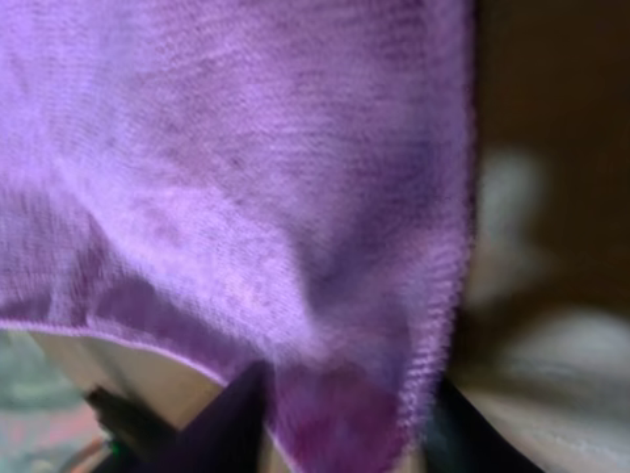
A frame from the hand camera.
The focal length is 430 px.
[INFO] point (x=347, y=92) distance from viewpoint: 6.5 cm
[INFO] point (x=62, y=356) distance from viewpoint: 63.9 cm
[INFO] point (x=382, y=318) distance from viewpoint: 8.5 cm
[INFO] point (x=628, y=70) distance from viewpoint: 4.4 cm
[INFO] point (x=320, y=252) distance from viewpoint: 8.7 cm
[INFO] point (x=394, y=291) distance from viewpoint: 8.0 cm
